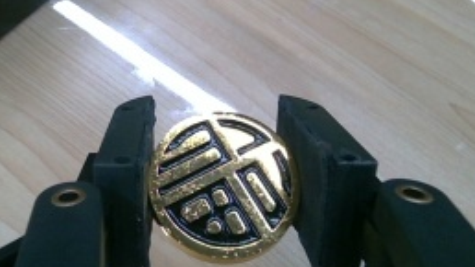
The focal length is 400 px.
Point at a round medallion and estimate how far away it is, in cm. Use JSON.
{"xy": [221, 175], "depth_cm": 8.3}
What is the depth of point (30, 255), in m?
0.05
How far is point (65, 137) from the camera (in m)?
0.20
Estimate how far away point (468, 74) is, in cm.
22.7
